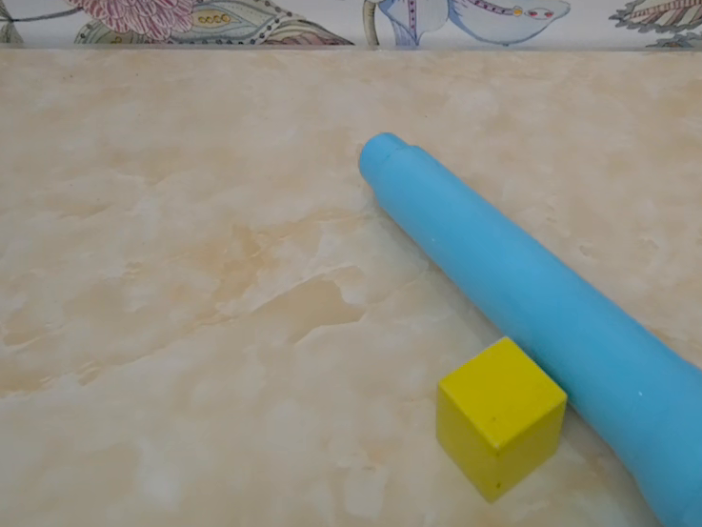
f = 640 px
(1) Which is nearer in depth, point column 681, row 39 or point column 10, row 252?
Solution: Looks like point column 10, row 252.
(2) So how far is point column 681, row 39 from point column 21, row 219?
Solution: roughly 43.3 centimeters
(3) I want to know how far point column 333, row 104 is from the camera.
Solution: About 38.6 centimeters.
